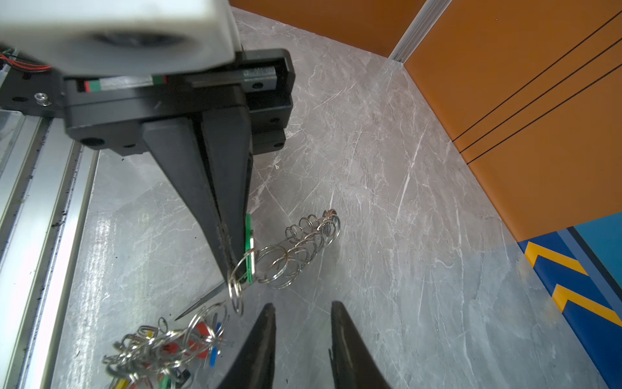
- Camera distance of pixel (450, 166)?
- Depth: 0.507 metres.
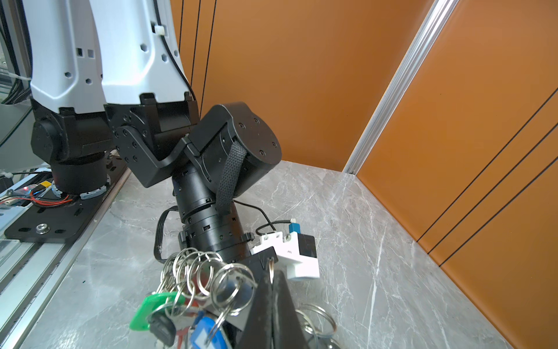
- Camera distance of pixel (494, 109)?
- Depth: 0.453 metres.
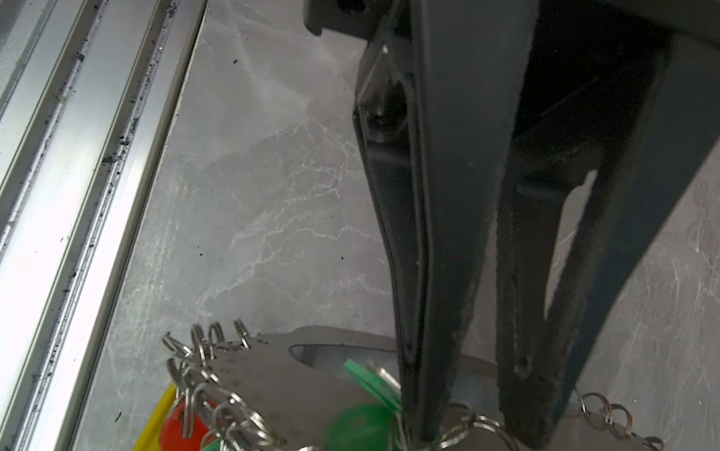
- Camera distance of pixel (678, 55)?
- Depth: 0.076 metres.
